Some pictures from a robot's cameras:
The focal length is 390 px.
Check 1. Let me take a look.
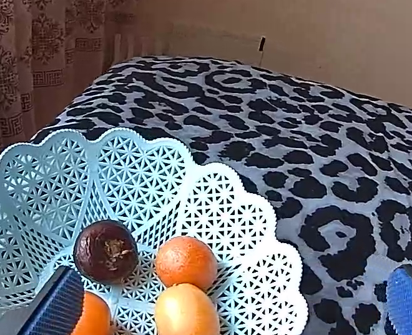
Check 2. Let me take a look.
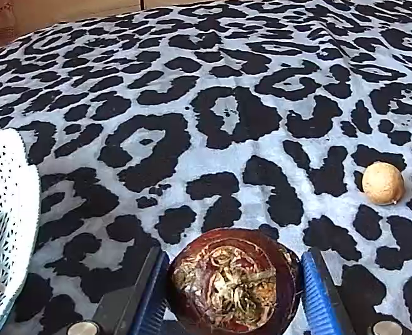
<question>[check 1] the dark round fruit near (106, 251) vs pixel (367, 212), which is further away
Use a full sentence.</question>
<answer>Of the dark round fruit near (106, 251) and pixel (367, 212), the more remote from the camera is pixel (367, 212).</answer>
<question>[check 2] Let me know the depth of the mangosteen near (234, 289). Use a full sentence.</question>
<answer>The distance from the camera to the mangosteen near (234, 289) is 0.103 metres.</answer>
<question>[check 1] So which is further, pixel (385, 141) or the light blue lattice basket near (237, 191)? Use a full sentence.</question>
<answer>For pixel (385, 141) versus the light blue lattice basket near (237, 191), the deeper object is pixel (385, 141).</answer>
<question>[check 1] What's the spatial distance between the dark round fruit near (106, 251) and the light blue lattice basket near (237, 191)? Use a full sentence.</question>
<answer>The vector from the dark round fruit near (106, 251) to the light blue lattice basket near (237, 191) has a length of 0.100 metres.</answer>
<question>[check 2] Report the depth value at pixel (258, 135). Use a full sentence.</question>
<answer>Along the camera's viewing axis, pixel (258, 135) is 0.285 metres out.</answer>
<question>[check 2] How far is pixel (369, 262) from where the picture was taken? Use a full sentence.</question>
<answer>The camera sees pixel (369, 262) at a depth of 0.198 metres.</answer>
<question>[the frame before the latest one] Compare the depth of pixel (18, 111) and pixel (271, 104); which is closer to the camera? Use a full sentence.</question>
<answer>Looking at pixel (18, 111) and pixel (271, 104), what sits nearer the lens is pixel (271, 104).</answer>
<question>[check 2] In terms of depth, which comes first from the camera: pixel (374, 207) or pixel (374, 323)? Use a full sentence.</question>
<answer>Looking at pixel (374, 207) and pixel (374, 323), the camera sits closer to pixel (374, 323).</answer>
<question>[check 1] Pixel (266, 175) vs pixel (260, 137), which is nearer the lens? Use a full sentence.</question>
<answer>Between pixel (266, 175) and pixel (260, 137), the lens is nearest to pixel (266, 175).</answer>
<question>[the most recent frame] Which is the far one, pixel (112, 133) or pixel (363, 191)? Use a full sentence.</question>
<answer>Of the two, pixel (112, 133) and pixel (363, 191), the farther is pixel (112, 133).</answer>
